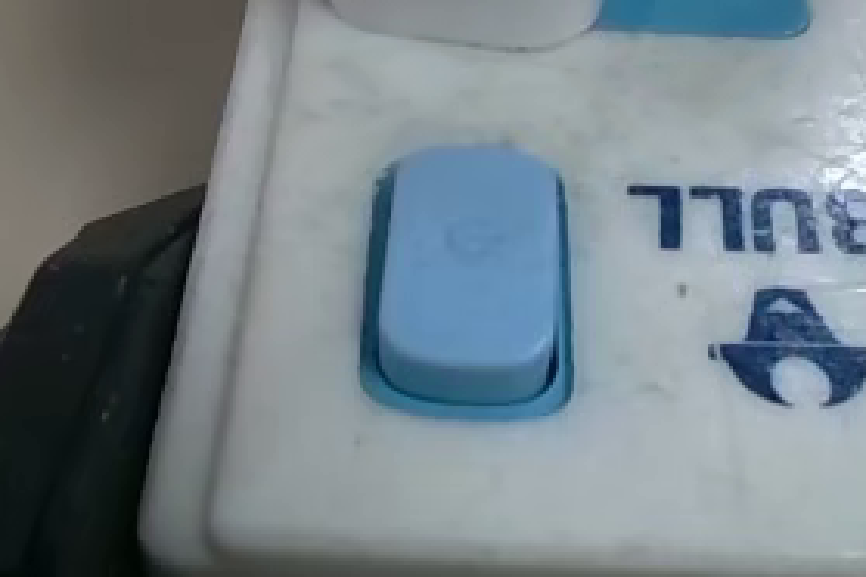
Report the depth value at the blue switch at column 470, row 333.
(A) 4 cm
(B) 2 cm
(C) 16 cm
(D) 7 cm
D
